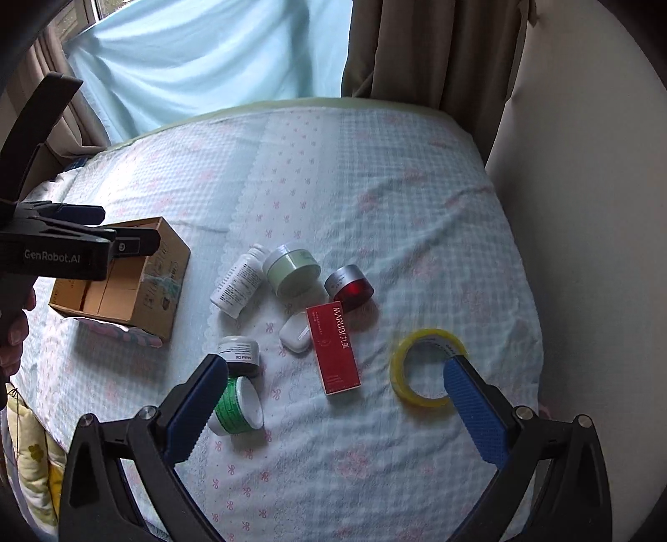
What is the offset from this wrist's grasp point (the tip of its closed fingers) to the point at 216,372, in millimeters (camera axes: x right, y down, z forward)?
(-53, 2, -30)

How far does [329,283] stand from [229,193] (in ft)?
0.94

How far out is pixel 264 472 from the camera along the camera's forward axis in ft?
0.79

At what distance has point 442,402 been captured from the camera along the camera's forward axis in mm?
262

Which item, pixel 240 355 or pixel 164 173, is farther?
pixel 164 173

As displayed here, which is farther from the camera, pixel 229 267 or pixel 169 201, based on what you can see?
pixel 169 201

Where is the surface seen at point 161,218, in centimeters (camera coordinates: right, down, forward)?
(-25.0, -9.8, 29.9)

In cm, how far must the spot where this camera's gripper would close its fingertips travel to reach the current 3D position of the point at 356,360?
18.4

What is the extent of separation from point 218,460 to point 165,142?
80.2 centimetres

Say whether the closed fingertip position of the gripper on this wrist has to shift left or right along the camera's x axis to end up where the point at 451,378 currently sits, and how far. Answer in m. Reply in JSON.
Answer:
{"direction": "right", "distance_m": 0.054}

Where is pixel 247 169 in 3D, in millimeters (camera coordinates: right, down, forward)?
(-175, -235, 456)

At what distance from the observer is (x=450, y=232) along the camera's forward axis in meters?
0.37

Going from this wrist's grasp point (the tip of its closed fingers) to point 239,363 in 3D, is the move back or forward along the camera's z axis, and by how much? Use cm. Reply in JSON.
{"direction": "forward", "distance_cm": 13.7}

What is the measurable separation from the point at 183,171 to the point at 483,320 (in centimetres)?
66.0

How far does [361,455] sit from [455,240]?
0.33 meters

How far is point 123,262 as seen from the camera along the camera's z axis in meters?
0.38

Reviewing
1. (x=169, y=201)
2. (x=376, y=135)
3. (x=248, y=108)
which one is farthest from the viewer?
(x=248, y=108)

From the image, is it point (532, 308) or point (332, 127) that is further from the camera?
point (332, 127)

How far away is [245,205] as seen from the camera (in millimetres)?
413

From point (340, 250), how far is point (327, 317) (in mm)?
118

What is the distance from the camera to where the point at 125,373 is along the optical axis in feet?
0.96

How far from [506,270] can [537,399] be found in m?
0.22

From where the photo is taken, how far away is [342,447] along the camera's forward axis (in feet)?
0.83

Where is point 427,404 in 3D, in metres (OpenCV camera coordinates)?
(0.107, 0.136, 0.258)

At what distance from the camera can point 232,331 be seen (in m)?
0.33

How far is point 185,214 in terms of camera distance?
415mm

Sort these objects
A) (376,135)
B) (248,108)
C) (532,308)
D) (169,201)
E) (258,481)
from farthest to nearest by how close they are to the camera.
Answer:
1. (248,108)
2. (376,135)
3. (169,201)
4. (532,308)
5. (258,481)
